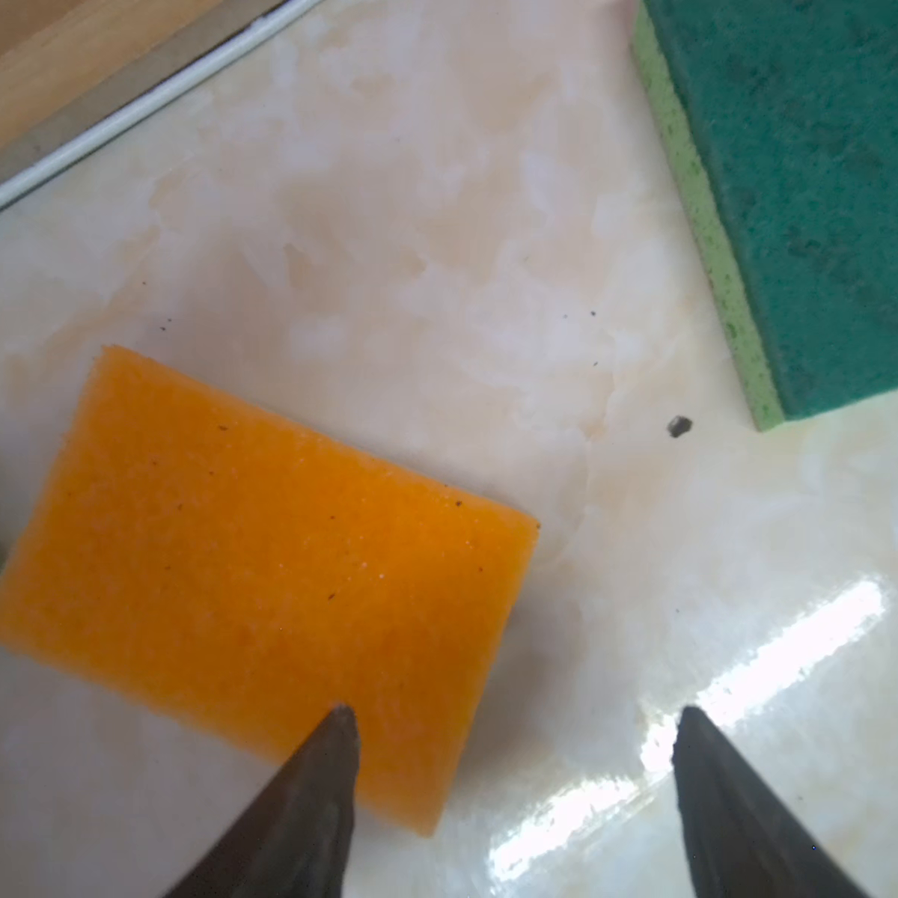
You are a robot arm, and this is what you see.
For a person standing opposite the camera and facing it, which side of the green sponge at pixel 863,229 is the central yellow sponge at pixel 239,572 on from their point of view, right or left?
right

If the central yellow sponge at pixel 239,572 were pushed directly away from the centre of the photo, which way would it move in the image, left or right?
left

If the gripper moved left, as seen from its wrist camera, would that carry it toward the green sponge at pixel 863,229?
no

